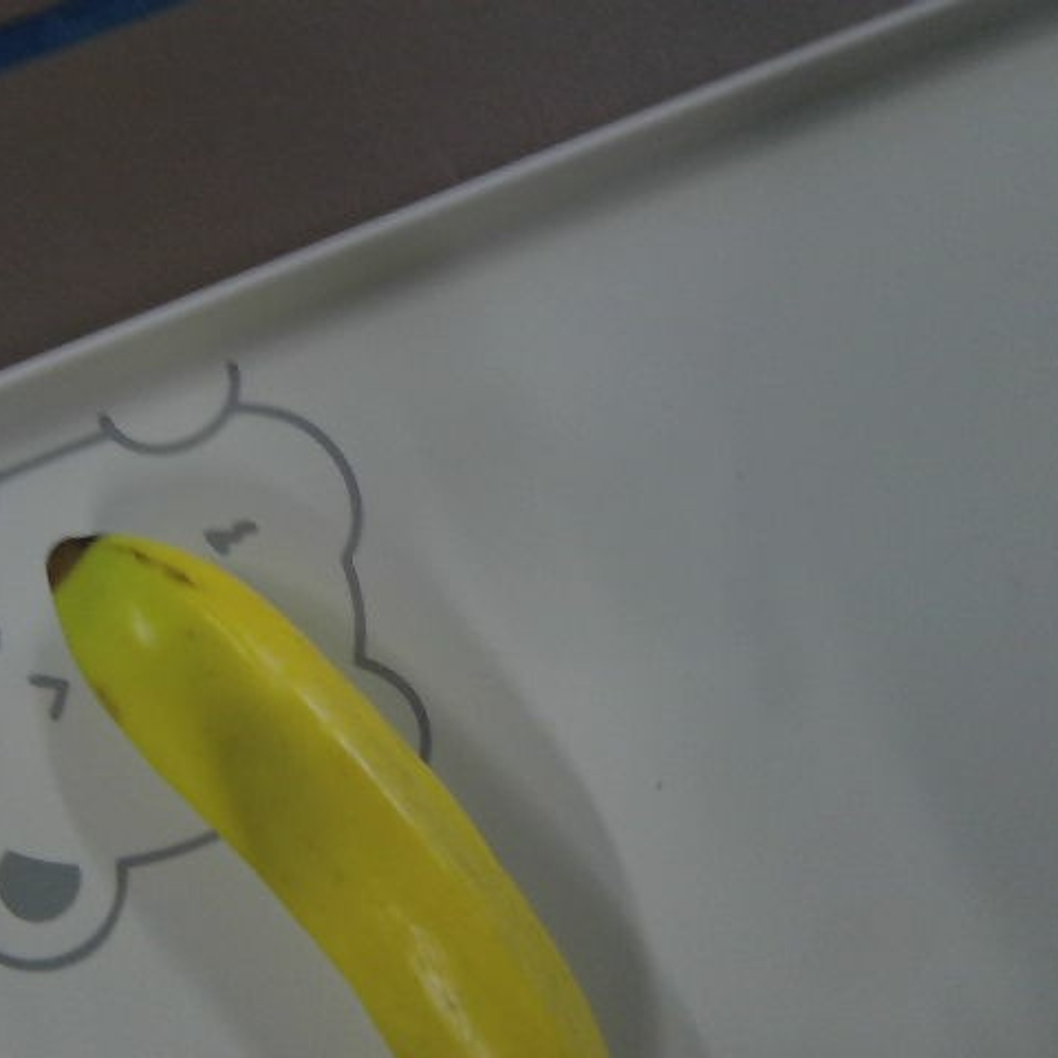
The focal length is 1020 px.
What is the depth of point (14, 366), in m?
0.204
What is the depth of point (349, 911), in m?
0.166
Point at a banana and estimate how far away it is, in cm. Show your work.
Position in the image: (214, 684)
Opposite edges: (252, 867), (402, 741)
Apparent size = √((402 − 252)² + (867 − 741)²) = 196 px
Actual size ≈ 3.2 cm
Depth = focal length × actual size ÷ apparent size = 1020 × 3.2 ÷ 196 = 16.7 cm
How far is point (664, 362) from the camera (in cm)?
21.1
